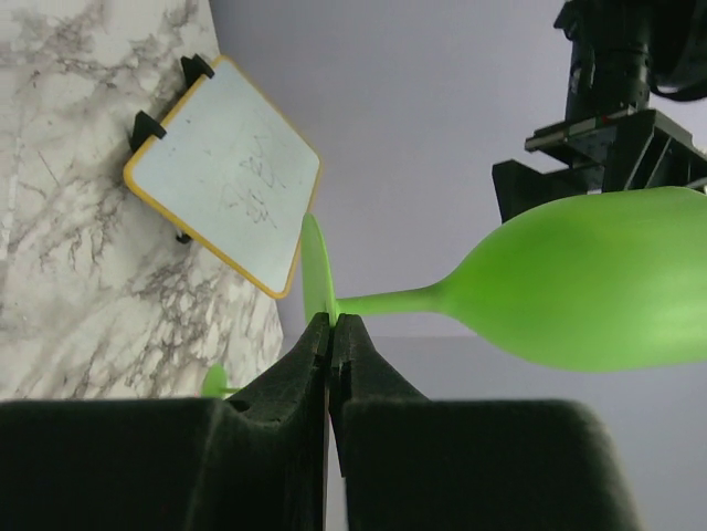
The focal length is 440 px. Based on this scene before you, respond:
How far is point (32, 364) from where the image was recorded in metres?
0.32

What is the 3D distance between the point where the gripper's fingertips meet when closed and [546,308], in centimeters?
7.9

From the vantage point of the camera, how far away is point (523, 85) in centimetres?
67.0

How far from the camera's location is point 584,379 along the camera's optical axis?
2.826ft

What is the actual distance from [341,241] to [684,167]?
63.1cm

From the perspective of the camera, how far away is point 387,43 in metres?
0.65

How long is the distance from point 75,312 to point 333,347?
13.53 inches

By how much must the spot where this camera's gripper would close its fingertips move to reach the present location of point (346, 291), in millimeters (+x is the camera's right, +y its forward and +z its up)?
(-13, 792, -33)

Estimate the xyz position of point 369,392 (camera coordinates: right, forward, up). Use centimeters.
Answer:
(0.3, 8.1, -2.3)

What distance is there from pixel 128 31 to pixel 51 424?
51.6 cm

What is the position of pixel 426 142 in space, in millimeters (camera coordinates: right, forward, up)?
(121, 736, 212)

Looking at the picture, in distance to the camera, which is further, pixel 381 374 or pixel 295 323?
pixel 295 323

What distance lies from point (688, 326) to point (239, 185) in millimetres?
453

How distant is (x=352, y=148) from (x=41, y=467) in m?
0.76

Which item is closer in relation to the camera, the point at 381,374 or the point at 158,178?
the point at 381,374

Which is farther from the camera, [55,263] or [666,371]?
[666,371]

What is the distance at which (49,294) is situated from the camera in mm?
338

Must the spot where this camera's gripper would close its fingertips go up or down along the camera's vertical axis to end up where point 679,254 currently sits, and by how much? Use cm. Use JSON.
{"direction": "up", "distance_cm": 2.3}

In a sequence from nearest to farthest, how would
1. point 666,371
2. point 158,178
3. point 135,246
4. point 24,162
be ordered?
point 24,162 < point 158,178 < point 135,246 < point 666,371

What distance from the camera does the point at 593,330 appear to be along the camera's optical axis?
0.526ft

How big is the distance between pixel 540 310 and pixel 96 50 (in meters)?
0.43

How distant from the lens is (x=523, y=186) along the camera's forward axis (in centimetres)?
34.0

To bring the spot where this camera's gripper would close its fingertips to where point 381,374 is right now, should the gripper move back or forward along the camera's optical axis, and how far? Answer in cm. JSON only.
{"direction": "back", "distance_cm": 5.9}

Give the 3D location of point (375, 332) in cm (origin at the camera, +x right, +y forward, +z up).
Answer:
(4.5, 100.6, -14.9)

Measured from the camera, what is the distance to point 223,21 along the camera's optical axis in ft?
2.15

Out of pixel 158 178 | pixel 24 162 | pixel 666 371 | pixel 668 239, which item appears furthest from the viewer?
pixel 666 371

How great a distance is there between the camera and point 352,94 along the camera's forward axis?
701 mm
